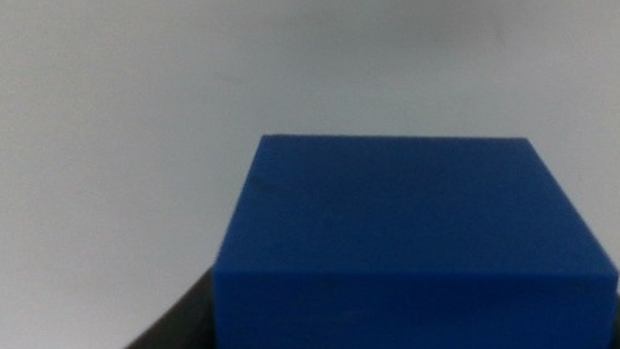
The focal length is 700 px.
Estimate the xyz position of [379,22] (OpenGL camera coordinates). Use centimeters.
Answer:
(1.8, 4.0, -18.2)

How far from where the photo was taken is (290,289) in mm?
91

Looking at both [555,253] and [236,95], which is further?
[236,95]

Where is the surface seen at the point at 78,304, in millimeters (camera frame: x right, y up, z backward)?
(-65, -37, -207)

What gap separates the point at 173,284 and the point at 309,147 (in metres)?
0.09

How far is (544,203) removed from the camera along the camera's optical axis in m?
0.11

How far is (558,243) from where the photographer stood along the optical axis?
0.320 feet

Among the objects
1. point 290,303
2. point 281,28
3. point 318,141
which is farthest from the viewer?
point 281,28

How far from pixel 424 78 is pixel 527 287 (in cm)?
10.5

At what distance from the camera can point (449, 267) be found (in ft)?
0.30

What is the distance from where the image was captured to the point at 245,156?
0.19m

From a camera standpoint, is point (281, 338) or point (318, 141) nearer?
point (281, 338)

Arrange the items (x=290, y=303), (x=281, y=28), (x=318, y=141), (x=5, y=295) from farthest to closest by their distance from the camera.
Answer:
(x=5, y=295) > (x=281, y=28) > (x=318, y=141) > (x=290, y=303)

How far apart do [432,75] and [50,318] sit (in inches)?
5.03

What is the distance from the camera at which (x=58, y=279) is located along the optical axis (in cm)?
20.5

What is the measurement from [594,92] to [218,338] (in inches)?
5.46

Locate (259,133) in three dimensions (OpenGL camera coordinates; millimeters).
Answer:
(-14, 11, -192)

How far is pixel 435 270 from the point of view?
92 mm

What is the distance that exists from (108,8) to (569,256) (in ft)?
0.43

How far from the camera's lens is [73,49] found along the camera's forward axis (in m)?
0.18

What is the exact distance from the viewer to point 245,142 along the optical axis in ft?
0.63

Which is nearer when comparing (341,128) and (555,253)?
(555,253)

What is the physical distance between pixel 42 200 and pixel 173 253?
1.50 inches
